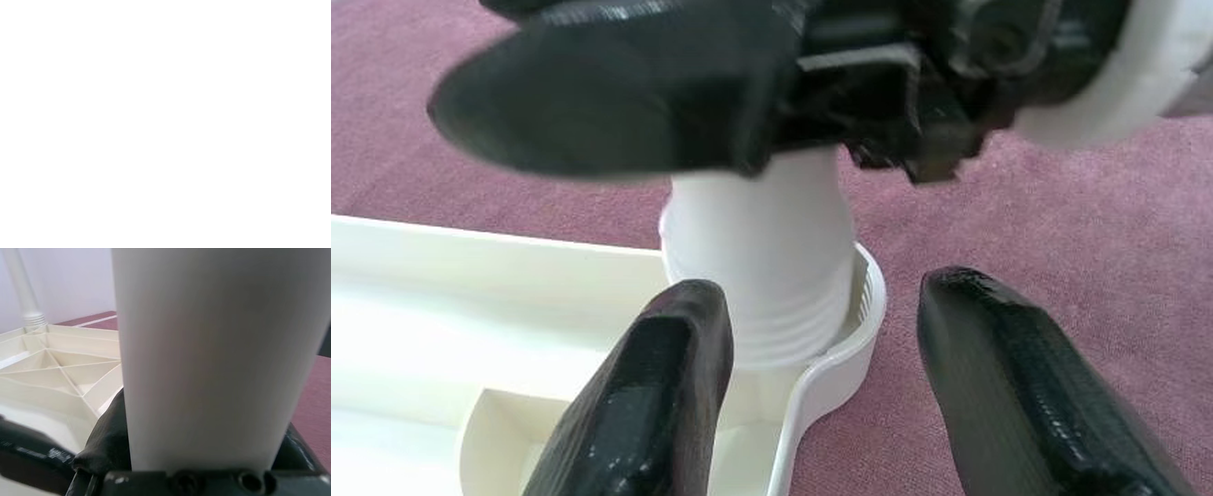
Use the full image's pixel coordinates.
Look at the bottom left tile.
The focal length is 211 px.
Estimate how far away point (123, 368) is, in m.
0.07
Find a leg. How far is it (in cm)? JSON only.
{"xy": [207, 351], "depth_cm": 5.0}
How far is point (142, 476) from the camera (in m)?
0.06
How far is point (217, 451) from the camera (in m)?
0.06
